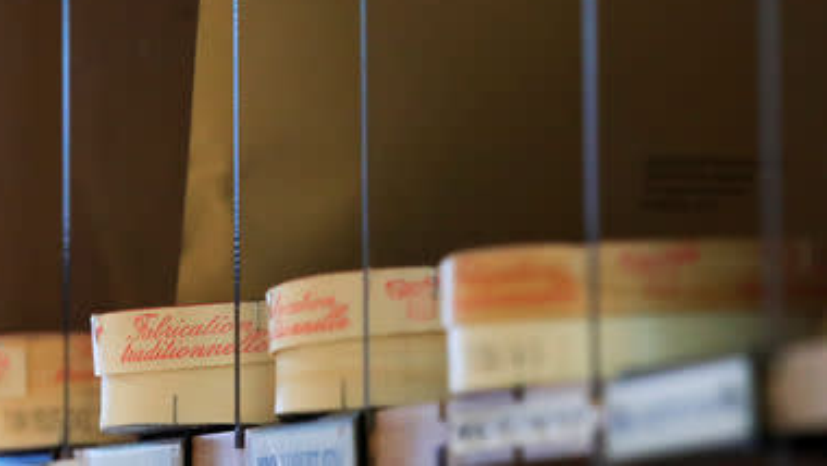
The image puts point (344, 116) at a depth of 124.7 centimetres.
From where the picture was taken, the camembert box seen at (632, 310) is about 89.7 centimetres away.
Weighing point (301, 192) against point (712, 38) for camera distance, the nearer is point (712, 38).
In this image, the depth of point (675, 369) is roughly 86.6 centimetres.
